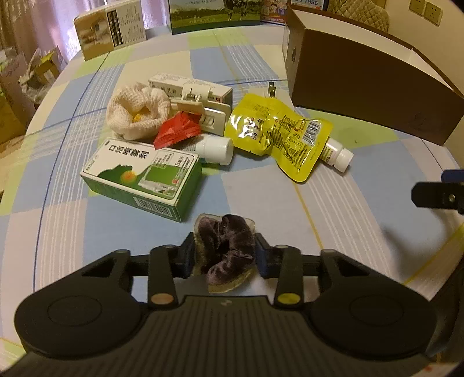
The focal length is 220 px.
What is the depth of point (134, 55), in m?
0.407
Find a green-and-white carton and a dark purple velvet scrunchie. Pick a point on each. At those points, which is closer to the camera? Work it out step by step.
Green-and-white carton: at (157, 181), depth ≈ 17.7 cm
Dark purple velvet scrunchie: at (228, 240), depth ≈ 13.8 cm
Compare the depths: 13.8 < 17.7
Closer to the camera: dark purple velvet scrunchie
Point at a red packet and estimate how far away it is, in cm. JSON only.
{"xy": [182, 126], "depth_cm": 20.1}
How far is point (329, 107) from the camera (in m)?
0.277
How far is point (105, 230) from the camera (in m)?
0.182
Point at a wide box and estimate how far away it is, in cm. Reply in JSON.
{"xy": [105, 29], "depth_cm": 38.0}
